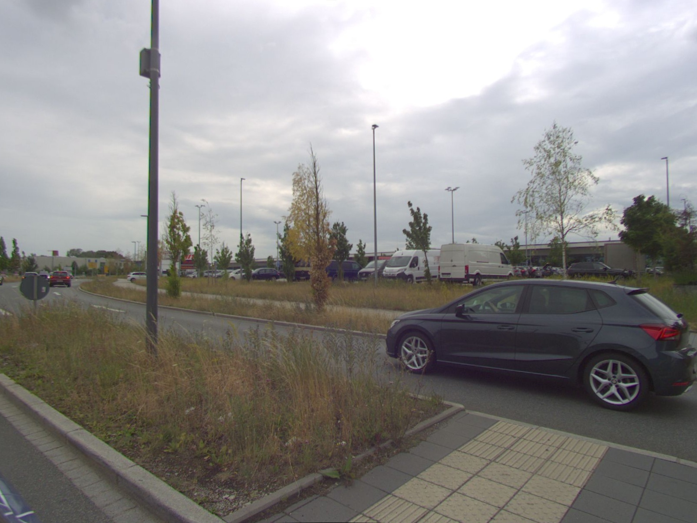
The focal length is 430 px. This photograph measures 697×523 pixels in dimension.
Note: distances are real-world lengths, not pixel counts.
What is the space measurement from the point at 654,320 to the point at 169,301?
59.5 ft

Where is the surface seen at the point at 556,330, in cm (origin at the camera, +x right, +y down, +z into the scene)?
(247, 80, 526)

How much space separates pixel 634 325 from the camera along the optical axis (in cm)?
482

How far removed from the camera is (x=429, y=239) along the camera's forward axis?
2456 cm

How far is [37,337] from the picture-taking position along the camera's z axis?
7.83 meters

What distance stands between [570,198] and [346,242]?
59.0ft

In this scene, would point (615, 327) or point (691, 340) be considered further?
point (615, 327)

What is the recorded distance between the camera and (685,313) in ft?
15.3

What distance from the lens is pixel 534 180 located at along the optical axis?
54.8 feet

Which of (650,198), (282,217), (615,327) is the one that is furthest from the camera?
(650,198)

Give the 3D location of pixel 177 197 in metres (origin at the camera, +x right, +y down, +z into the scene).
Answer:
(-8.67, -3.14, 21.64)

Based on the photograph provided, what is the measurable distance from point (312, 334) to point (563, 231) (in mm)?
10087

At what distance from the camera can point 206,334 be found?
10.5m

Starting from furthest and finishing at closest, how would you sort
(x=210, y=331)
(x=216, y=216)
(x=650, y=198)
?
(x=216, y=216) > (x=650, y=198) > (x=210, y=331)

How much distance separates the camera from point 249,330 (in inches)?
463

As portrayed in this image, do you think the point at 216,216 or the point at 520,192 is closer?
the point at 520,192

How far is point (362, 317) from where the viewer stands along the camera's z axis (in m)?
13.0

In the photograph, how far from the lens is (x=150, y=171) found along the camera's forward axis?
575cm

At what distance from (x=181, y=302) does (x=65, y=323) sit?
1105 cm

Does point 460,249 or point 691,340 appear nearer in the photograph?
point 691,340

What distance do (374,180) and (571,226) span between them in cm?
1521

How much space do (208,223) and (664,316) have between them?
32.9 meters

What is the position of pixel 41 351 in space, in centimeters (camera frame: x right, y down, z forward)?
(-491, 140, 679)
